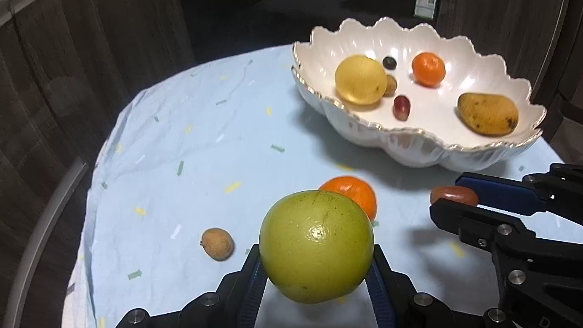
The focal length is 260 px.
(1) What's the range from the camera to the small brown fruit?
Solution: roughly 6.5in
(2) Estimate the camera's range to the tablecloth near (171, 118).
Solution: roughly 11.1in
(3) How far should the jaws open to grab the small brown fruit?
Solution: roughly 1.0in
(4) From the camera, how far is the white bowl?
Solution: roughly 6.4in
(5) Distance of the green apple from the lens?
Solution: roughly 3.4in
